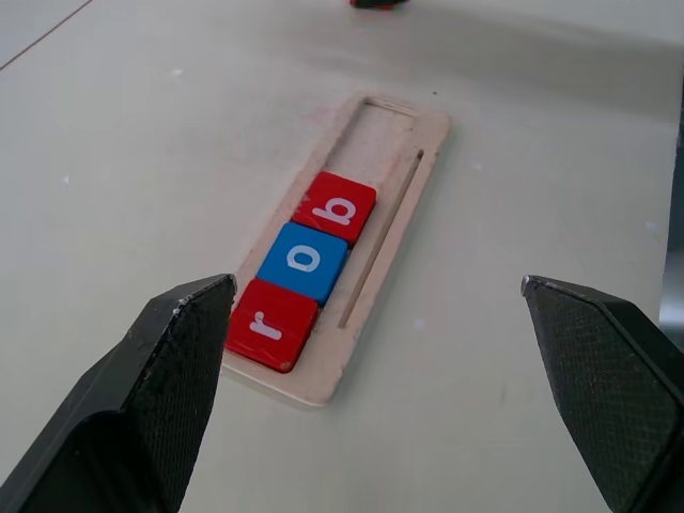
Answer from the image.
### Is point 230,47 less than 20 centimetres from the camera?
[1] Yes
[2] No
2

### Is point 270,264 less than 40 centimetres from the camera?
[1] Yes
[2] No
1

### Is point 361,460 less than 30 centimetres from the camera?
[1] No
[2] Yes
2

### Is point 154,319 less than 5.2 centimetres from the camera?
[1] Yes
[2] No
2

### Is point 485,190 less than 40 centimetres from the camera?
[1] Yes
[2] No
1

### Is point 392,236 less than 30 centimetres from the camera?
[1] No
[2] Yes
2

